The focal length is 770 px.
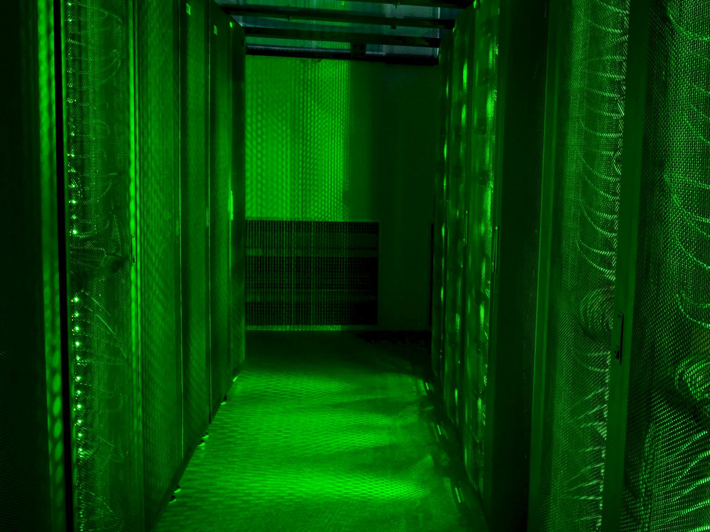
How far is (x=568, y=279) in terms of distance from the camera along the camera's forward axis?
196cm

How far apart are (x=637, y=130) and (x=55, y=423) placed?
5.22 feet

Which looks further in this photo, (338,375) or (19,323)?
(338,375)

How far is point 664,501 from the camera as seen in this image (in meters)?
1.25

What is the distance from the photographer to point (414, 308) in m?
6.86

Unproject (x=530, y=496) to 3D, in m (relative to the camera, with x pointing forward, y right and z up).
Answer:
(2.30, 0.54, -0.70)

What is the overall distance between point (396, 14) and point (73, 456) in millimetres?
3774

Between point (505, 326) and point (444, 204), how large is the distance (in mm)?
2366

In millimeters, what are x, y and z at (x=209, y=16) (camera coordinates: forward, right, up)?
(4082, -710, 1278)

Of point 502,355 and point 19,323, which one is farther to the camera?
point 502,355

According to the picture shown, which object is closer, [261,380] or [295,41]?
[261,380]

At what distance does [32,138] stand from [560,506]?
1.58 m

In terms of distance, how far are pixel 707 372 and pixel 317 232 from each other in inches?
226

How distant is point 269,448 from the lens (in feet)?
13.7

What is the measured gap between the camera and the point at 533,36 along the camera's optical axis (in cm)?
235

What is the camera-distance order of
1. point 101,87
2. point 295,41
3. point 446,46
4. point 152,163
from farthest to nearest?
point 295,41, point 446,46, point 152,163, point 101,87

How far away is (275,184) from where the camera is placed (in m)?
6.61

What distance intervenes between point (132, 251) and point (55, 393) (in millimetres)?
710

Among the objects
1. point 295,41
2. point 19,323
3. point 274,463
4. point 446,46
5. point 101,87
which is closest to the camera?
point 19,323

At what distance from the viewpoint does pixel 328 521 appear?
3.31 m

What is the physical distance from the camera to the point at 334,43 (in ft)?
20.6

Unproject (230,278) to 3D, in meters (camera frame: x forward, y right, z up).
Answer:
(4.92, -0.72, -0.07)

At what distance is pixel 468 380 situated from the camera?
3656 millimetres
